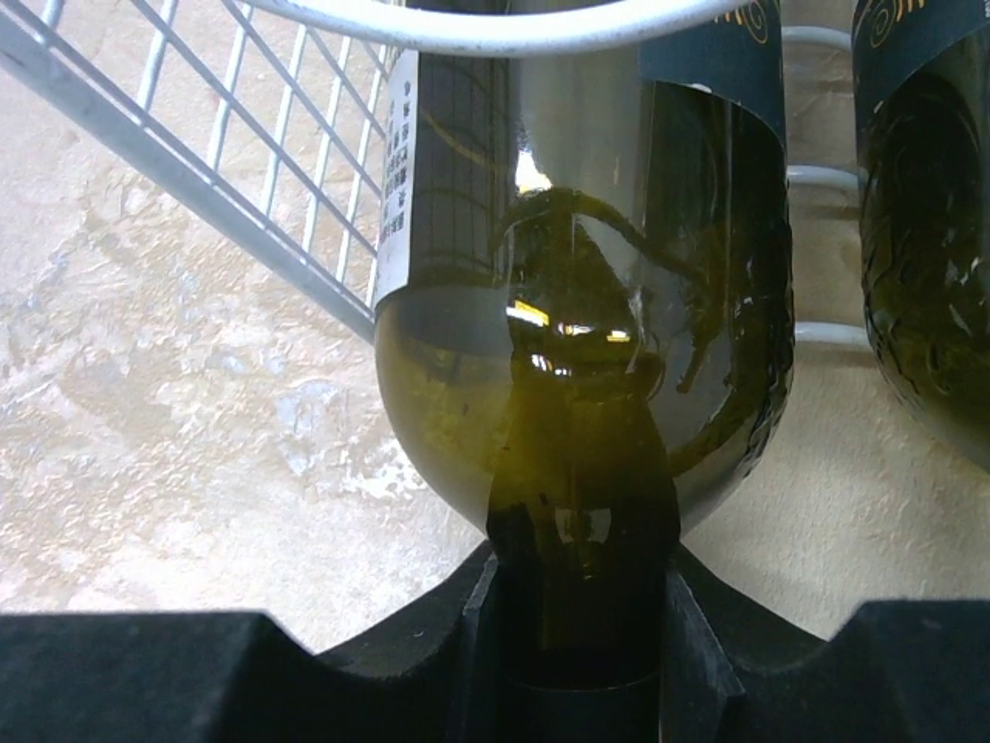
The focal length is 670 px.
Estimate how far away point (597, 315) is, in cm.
9.4
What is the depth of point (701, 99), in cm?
10.0
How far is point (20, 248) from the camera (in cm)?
20.2
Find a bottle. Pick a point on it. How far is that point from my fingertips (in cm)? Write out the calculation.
Where the fingertips would meet: at (583, 545), depth ≈ 14.6 cm
Bottle: at (583, 256), depth ≈ 9.4 cm
Ahead = object depth - fingertip depth = 9.4 - 14.6 = -5.2 cm
Right of the fingertips ≈ 0.1 cm
Down from the fingertips ≈ -5.3 cm
Total distance = √(ahead² + right² + down²) = √((-5.2)² + 0.1² + (-5.3)²) = 7.4 cm
